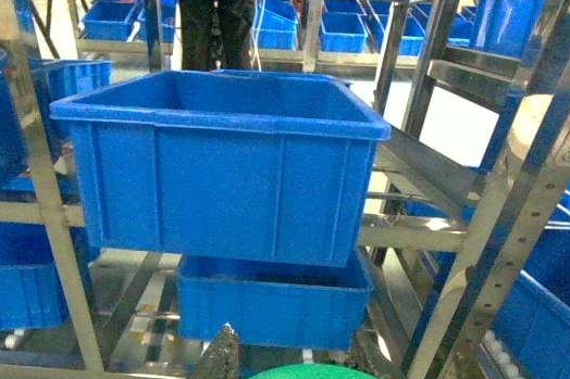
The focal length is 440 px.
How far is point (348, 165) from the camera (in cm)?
45.5
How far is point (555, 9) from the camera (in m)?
0.507
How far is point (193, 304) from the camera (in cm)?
96.0
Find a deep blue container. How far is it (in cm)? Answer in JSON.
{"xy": [197, 162], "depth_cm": 46.3}
